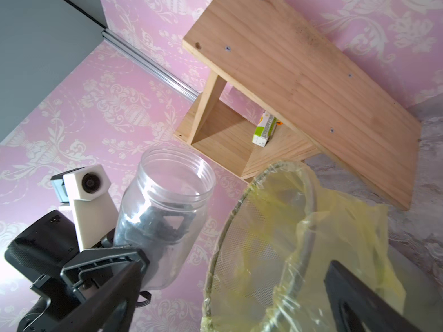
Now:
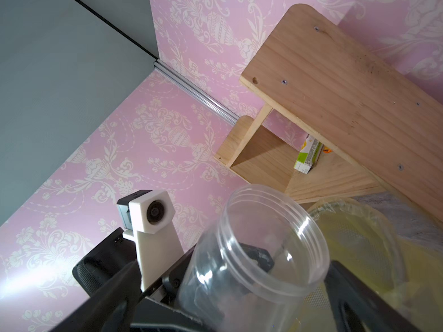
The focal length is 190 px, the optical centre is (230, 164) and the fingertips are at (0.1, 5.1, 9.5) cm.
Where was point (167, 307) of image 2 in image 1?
[101, 249]
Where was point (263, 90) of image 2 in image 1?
[206, 55]
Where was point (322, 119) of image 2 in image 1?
[264, 86]
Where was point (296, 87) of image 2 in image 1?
[240, 55]
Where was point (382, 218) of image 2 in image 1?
[306, 169]
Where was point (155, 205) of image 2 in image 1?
[90, 177]
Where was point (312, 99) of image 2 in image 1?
[255, 67]
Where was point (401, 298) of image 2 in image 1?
[308, 224]
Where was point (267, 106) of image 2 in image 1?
[212, 73]
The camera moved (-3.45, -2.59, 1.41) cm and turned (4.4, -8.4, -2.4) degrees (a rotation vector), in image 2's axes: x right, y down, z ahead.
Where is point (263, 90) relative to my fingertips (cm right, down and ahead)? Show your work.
In image 1: (206, 55)
Lens distortion: small
Without the rotation = (206, 55) rotated by (-4.4, 8.4, 2.4) degrees = (238, 74)
Disparity in x = 238 - 263 = -25 px
Pixels from centre = 238 - 230 = 8 px
Depth = (focal length * move right - pixels from centre * move ahead) / disparity = (190 * (-3.45) - 8 * 1.41) / (-25) = (-655.5 - 11.28) / (-25) = -666.78 / (-25) = 26.7 cm
Right of the camera ~ 4.6 cm
Down from the camera ~ -9.8 cm
Offset = (right, down, depth) - fingertips = (4.6, -9.8, 26.7) - (0.1, 5.1, 9.5) = (4.5, -14.9, 17.2) cm
Between the fingers? no
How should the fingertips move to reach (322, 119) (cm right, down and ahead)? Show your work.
In image 1: (264, 86)
Lens distortion: small
Without the rotation = (264, 86) rotated by (-4.4, 8.4, 2.4) degrees = (295, 102)
Disparity in x = 295 - 322 = -27 px
Pixels from centre = 295 - 230 = 65 px
Depth = (focal length * move right - pixels from centre * move ahead) / disparity = (190 * (-3.45) - 65 * 1.41) / (-27) = (-655.5 - 91.65) / (-27) = -747.15 / (-27) = 27.7 cm
Right of the camera ~ 13.4 cm
Down from the camera ~ -6.1 cm
Offset = (right, down, depth) - fingertips = (13.4, -6.1, 27.7) - (0.1, 5.1, 9.5) = (13.3, -11.2, 18.2) cm
Between the fingers? no
